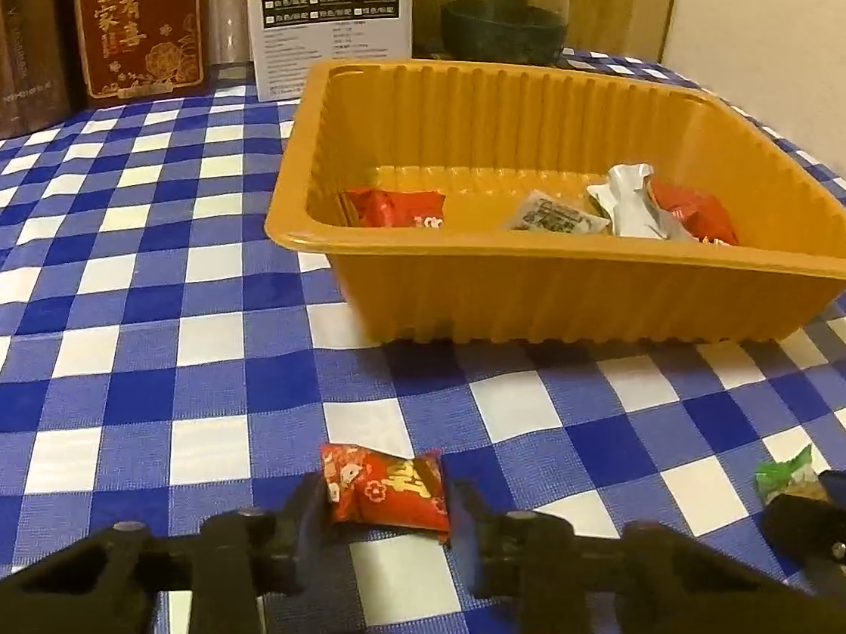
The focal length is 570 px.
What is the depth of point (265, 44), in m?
0.40
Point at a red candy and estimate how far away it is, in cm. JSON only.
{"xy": [373, 489], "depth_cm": 15.5}
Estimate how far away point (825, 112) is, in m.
0.40
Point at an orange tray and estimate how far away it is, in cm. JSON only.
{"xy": [481, 134], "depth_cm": 32.3}
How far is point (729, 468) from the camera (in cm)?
17.7
